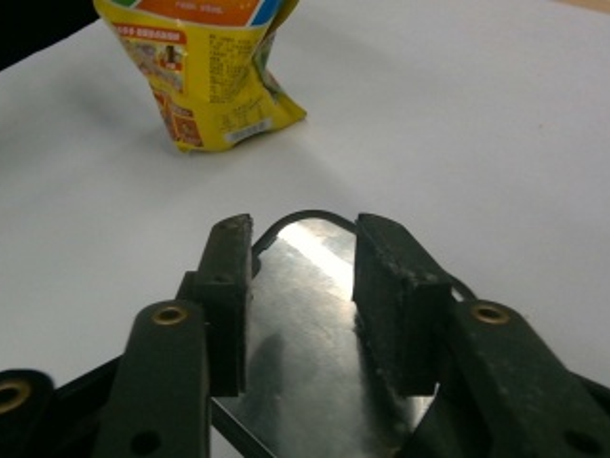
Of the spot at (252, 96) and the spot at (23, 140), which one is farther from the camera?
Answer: spot at (23, 140)
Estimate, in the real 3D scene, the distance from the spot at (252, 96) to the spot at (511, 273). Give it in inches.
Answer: 6.8
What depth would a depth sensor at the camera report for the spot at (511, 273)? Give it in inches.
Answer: 8.3
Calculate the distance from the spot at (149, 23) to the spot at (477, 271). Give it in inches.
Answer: 8.5
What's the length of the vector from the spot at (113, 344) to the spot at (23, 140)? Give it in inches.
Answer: 9.2
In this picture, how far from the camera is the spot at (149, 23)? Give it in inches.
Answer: 8.6
